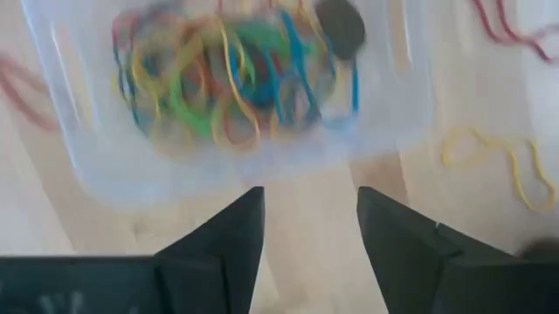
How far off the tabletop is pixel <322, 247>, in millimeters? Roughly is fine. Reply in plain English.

It's 0 mm up.

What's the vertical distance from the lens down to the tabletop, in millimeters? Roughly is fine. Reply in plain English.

The camera is at 229 mm.

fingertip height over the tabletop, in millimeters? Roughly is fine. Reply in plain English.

I'd estimate 127 mm.

